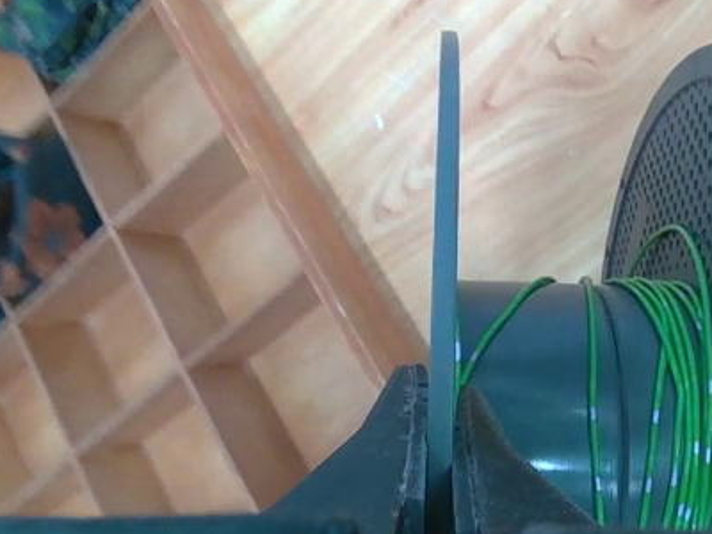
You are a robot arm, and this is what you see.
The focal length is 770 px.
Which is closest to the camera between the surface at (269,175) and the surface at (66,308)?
the surface at (269,175)

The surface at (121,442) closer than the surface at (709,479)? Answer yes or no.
no

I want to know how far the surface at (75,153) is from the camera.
16.8 inches

